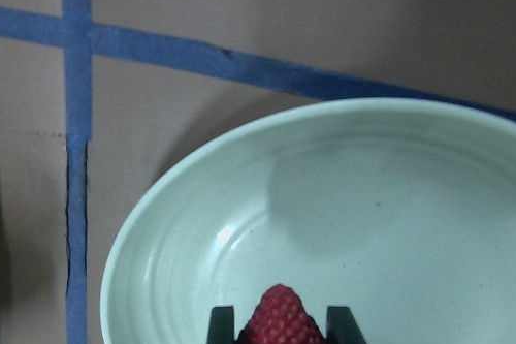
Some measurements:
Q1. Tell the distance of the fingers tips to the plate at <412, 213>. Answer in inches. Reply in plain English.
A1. The gap from the gripper tips to the plate at <412, 213> is around 2.5 inches.

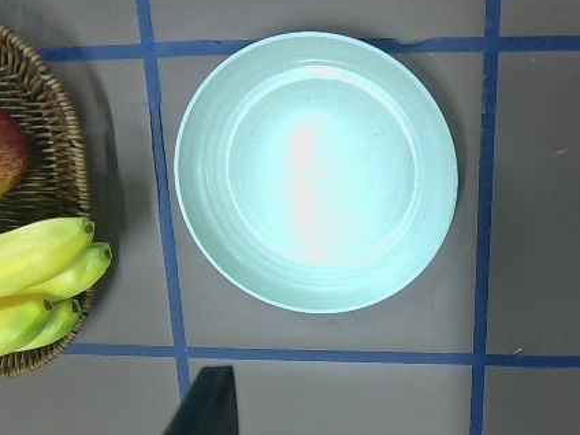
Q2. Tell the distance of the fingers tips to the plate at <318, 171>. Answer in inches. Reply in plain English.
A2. The gap from the gripper tips to the plate at <318, 171> is around 12.3 inches.

